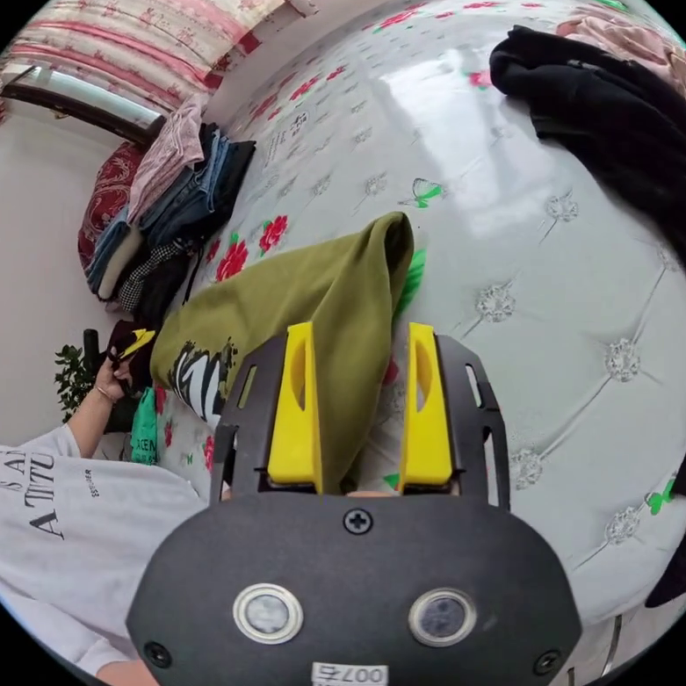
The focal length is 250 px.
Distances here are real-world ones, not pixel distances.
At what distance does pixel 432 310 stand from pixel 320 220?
321 mm

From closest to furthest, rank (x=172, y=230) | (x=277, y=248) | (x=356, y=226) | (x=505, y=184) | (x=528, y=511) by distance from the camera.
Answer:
(x=528, y=511)
(x=505, y=184)
(x=356, y=226)
(x=277, y=248)
(x=172, y=230)

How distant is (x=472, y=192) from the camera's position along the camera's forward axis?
0.927 feet

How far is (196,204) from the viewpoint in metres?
0.738

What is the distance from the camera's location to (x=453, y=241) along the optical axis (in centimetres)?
29.2

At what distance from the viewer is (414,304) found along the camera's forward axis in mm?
312

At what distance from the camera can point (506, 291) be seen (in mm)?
243

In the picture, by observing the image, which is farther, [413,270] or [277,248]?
[277,248]

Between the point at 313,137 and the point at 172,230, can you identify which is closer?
the point at 313,137

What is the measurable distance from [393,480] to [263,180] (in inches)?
36.88

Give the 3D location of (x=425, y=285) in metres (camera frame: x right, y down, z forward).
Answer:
(0.109, -0.076, 0.307)

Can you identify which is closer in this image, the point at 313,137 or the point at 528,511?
the point at 528,511

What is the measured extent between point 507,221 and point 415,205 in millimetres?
146

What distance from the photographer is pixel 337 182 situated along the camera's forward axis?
0.470m

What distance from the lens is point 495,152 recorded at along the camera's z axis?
10.41 inches

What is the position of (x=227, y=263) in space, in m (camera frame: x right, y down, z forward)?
(-0.381, -0.254, 0.730)

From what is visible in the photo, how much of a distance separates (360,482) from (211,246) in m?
1.001

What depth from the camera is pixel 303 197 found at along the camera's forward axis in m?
0.537

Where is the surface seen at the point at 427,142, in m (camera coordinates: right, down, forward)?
(0.155, -0.366, 0.346)

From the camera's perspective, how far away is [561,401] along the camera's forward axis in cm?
18.9

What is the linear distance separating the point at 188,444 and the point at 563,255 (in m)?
1.012

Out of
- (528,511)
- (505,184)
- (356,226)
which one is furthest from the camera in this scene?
(356,226)

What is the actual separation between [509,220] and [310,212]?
40.7cm
